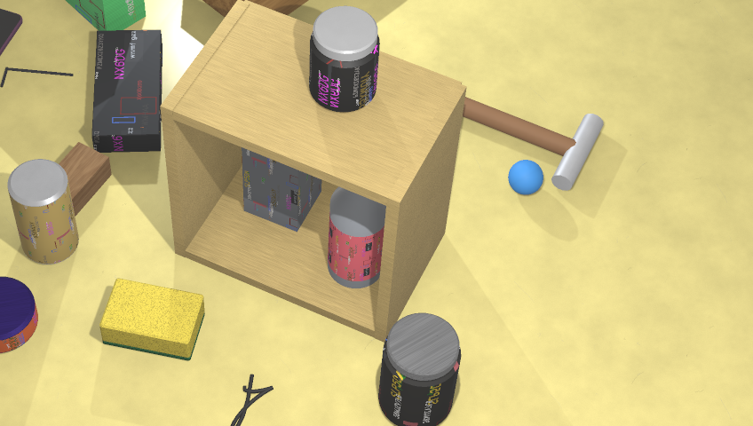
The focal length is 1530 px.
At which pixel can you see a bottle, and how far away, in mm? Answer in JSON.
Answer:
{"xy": [355, 239], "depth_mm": 1682}

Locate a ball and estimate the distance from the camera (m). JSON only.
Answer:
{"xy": [526, 177], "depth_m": 1.838}

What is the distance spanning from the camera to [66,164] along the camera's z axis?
182.0 centimetres

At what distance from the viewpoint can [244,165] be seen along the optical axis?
5.723ft

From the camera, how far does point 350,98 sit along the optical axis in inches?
61.42

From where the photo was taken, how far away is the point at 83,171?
5.955ft

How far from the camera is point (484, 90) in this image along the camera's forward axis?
196.6 cm

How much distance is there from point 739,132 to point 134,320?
80.3 cm

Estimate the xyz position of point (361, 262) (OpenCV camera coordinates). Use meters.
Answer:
(-0.016, 0.055, 1.719)

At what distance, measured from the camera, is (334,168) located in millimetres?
1542

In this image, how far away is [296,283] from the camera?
1762 millimetres

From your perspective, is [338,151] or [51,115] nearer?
[338,151]

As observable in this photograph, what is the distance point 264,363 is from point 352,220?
7.73 inches

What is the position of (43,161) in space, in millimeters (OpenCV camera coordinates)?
(-373, -57, 1711)

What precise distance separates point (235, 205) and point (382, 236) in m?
0.215

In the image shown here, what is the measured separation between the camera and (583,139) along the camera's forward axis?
6.208ft

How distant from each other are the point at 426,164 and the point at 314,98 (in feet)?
0.441

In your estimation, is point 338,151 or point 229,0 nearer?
point 338,151

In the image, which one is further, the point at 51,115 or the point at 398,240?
the point at 51,115
